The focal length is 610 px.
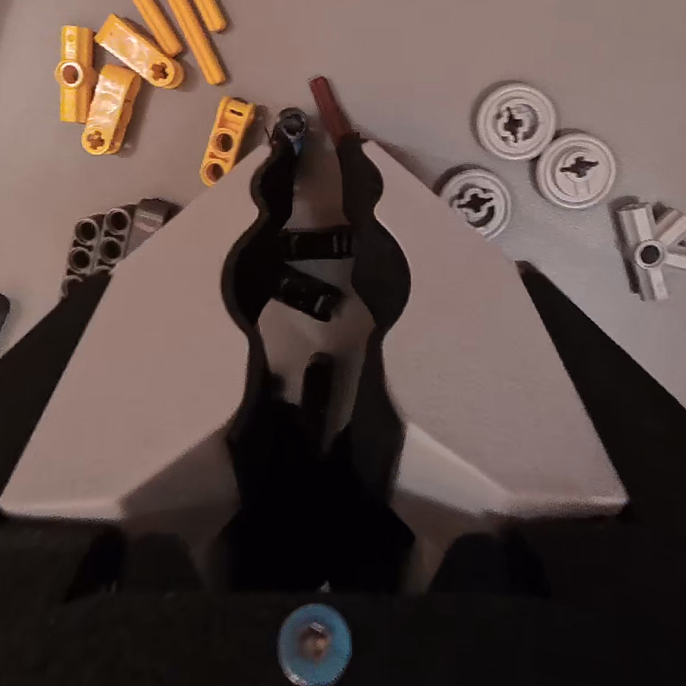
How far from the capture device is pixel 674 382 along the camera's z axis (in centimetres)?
16.8

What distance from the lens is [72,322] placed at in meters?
0.087

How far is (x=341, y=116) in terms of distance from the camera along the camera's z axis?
0.477 feet

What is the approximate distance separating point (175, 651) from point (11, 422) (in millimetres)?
36

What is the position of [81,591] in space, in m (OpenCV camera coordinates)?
(-0.025, 0.022, 0.063)

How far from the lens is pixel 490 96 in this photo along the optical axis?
0.462 ft

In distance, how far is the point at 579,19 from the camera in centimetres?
13.7

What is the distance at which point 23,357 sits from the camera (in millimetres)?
82

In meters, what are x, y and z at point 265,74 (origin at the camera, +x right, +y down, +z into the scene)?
(-0.020, -0.070, 0.146)

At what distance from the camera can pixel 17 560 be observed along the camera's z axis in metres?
0.064

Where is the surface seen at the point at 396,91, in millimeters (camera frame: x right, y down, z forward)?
(14, -65, 146)

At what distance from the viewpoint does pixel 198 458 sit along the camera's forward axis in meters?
0.072

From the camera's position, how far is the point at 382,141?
0.493ft
